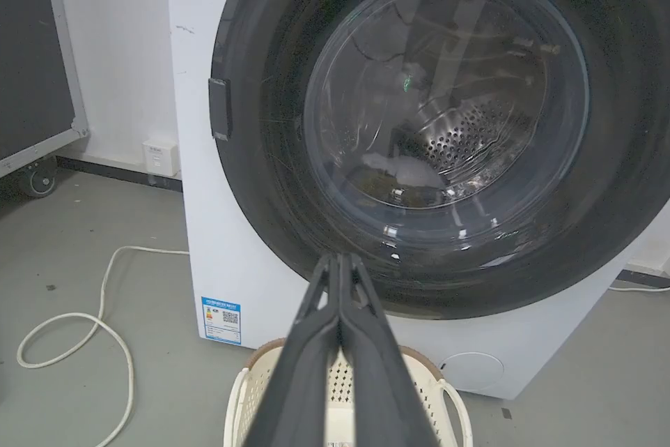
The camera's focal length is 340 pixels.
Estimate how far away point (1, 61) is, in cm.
70.9
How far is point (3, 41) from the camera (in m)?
0.70
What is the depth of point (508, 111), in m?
0.39
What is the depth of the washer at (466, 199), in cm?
39.7
